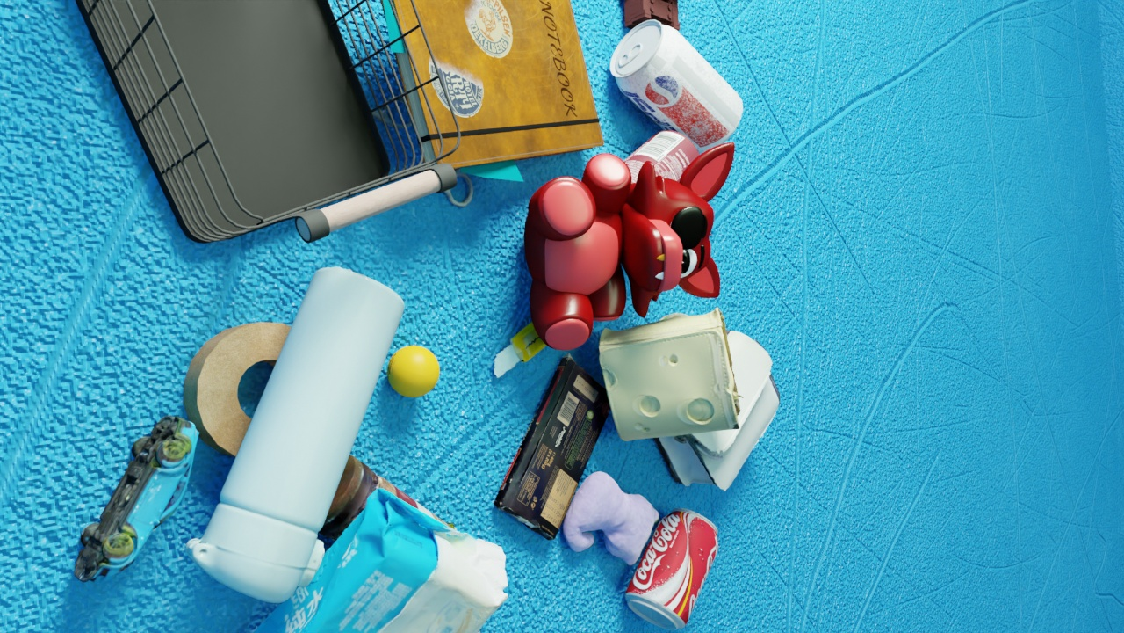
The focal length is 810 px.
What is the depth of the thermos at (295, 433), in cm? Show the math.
Edge pixels: (381, 282), (235, 589)
Actual size across the line of sight ≈ 21.8 cm
Apparent size = √((381 - 235)² + (589 - 282)²) = 340 px
Depth = focal length · actual size / apparent size = 810 · 21.8 / 340 = 51.9 cm
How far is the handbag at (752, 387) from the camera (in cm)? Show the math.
Edge pixels: (763, 348), (676, 481)
Actual size across the line of sight ≈ 16.5 cm
Apparent size = √((763 - 676)² + (481 - 348)²) = 159 px
Depth = focal length · actual size / apparent size = 810 · 16.5 / 159 = 84.1 cm
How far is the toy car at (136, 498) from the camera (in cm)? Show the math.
Edge pixels: (183, 419), (88, 581)
Actual size across the line of sight ≈ 11.4 cm
Apparent size = √((183 - 88)² + (581 - 419)²) = 188 px
Depth = focal length · actual size / apparent size = 810 · 11.4 / 188 = 49.1 cm
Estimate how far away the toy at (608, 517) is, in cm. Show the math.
Edge pixels: (570, 502), (647, 541)
Actual size across the line of sight ≈ 8.1 cm
Apparent size = √((647 - 570)² + (541 - 502)²) = 86 px
Depth = focal length · actual size / apparent size = 810 · 8.1 / 86 = 76.3 cm
